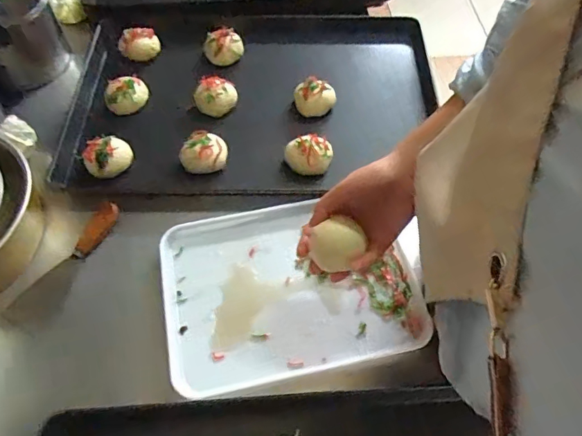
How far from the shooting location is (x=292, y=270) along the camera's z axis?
2.109ft

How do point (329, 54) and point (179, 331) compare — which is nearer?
point (179, 331)

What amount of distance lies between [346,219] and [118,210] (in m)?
0.345

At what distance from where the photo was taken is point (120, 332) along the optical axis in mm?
662

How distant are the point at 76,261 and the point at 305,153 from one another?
1.162ft

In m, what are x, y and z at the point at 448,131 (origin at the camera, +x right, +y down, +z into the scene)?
(0.132, -0.072, 0.398)

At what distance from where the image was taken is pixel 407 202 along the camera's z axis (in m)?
0.505

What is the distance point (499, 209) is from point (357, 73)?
69.0cm

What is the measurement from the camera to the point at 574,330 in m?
0.216

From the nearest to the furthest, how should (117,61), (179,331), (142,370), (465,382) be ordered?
(465,382) < (179,331) < (142,370) < (117,61)

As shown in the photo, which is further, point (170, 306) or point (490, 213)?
point (170, 306)

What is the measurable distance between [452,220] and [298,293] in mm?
335

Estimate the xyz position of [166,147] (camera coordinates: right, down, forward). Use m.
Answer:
(-0.223, -0.126, 0.849)

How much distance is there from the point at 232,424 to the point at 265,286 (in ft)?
0.570

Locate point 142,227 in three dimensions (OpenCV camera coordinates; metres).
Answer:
(-0.215, 0.014, 0.685)

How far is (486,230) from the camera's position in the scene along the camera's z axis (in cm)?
27.8

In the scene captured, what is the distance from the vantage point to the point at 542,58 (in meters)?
0.265

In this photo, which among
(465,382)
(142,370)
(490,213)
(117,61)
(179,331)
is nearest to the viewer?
(490,213)

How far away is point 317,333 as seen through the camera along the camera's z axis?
23.52 inches

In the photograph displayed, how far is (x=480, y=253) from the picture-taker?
0.280 m

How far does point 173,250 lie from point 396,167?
330 millimetres

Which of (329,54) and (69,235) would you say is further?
(329,54)

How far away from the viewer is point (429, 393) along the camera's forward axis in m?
0.540
